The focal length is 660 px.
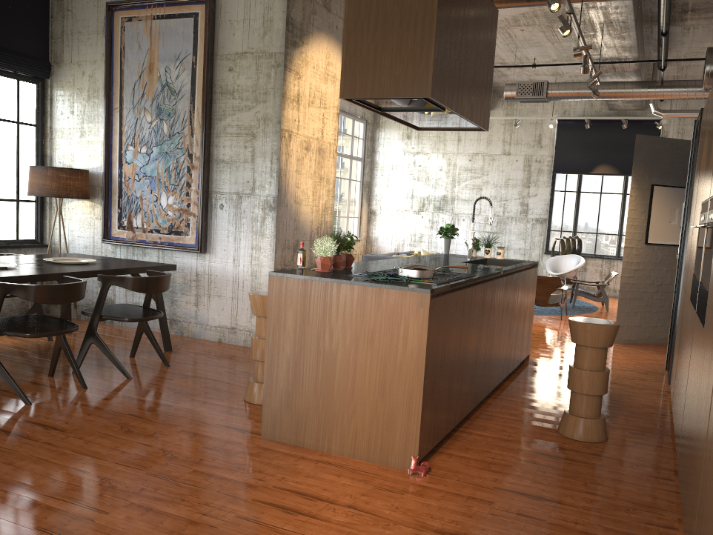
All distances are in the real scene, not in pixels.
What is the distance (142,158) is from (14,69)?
207 cm

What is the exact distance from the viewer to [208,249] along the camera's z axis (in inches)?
325

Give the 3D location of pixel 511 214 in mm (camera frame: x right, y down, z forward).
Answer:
(4168, -1427, 17727)

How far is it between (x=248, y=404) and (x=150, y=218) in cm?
376

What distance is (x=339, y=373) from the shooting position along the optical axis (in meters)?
4.62

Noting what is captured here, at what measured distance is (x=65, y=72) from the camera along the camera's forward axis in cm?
909

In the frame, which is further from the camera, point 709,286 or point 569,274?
point 569,274

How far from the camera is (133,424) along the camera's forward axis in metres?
5.04

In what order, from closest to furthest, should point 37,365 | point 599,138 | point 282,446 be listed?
point 282,446 < point 37,365 < point 599,138

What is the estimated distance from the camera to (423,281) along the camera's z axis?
4701 mm

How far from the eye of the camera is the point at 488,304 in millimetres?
5900

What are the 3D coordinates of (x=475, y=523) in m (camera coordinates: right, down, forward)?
(0.68, 1.47, 3.74)

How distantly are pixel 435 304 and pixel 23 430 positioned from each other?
3124 mm

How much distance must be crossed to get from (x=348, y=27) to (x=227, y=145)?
3850 mm

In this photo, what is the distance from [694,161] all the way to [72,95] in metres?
7.83

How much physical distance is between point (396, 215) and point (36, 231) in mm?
11382

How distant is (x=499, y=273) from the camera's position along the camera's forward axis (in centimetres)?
620

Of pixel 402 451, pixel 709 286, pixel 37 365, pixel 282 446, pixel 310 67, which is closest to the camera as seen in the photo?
pixel 709 286

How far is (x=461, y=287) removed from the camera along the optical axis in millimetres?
5198

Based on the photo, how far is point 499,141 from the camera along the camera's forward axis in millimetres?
17769

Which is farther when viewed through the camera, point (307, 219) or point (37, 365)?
point (307, 219)

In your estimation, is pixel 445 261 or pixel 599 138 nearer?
pixel 445 261

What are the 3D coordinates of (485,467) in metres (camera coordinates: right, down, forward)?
(0.91, 1.42, 4.59)
